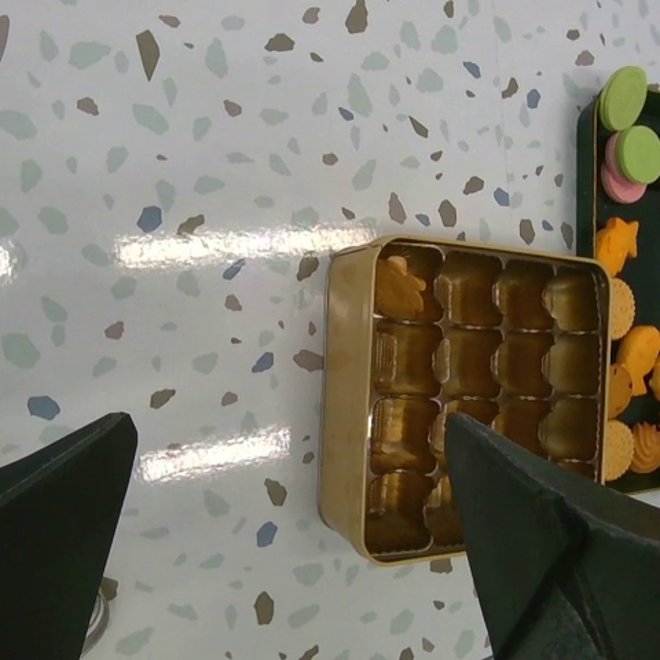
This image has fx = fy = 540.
1. how far left-right is the tin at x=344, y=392 relative to the hand
Report lengths in m. Positive means right.
+0.025
2. Suppose you drive the end effector forward by 0.2 meters. Would you still come up short of the tin? (Y/N)
N
